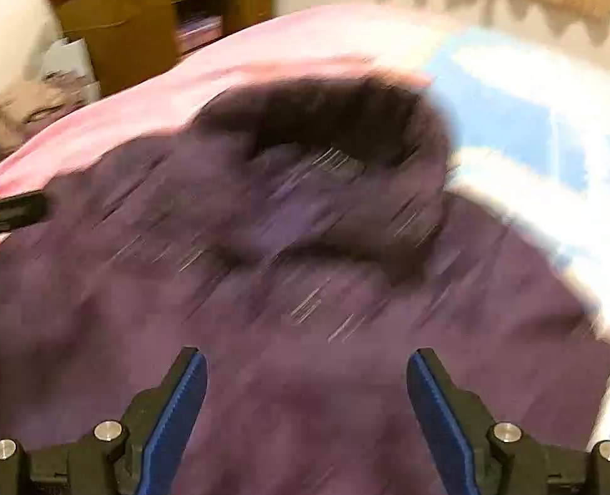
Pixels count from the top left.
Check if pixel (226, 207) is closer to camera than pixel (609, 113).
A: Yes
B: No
A
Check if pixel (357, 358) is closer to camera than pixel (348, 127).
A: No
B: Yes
B
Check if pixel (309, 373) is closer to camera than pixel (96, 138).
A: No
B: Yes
B
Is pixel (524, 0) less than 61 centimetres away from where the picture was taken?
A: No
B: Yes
A
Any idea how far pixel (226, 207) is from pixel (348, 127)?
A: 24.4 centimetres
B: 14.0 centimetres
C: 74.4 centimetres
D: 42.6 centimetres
B
